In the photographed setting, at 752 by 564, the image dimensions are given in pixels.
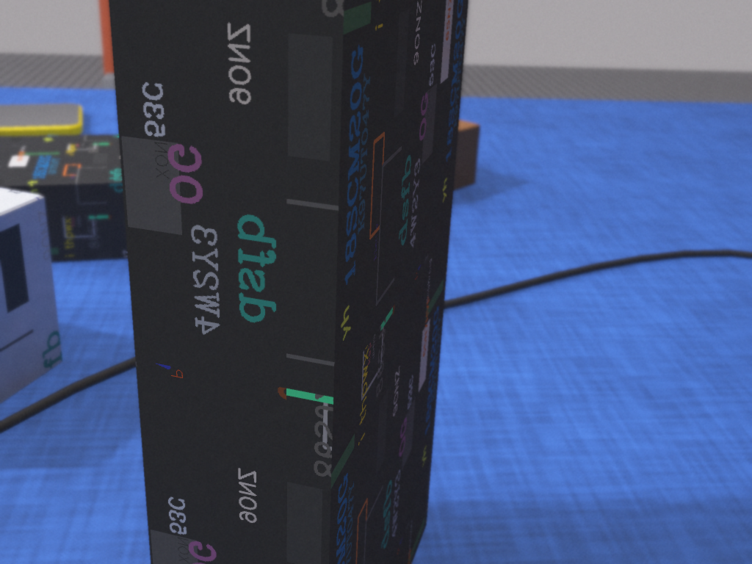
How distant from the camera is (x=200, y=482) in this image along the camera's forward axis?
0.524ft

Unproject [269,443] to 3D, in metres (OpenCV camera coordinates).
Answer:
(-0.018, 0.027, 0.152)

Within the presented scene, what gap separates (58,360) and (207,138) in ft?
0.769

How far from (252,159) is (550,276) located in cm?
31.8

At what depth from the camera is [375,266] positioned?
158mm

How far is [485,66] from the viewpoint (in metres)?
4.820

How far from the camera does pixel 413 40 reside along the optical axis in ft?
0.525

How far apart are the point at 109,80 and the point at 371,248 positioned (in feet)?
5.182

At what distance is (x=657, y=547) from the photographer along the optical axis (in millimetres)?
261

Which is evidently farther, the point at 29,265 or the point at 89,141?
the point at 89,141

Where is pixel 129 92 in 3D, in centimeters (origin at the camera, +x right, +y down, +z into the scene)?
(-3.7, -2.8, 13.4)

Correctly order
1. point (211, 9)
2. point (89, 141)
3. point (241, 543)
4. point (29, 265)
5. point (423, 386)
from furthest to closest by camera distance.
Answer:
point (89, 141), point (29, 265), point (423, 386), point (241, 543), point (211, 9)

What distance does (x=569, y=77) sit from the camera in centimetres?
463.2

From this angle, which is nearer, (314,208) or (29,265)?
(314,208)

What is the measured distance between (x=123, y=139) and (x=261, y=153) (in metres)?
0.023

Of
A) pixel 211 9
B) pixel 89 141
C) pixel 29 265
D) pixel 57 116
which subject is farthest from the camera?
pixel 57 116

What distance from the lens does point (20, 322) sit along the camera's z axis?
0.317m

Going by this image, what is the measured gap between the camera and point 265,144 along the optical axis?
0.131 meters

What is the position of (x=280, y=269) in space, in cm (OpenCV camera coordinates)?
(-1.5, -0.2, 13.8)

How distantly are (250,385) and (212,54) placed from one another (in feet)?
0.176

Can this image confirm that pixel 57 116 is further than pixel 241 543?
Yes

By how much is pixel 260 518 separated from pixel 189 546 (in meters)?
0.018

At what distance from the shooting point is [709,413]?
1.085 ft
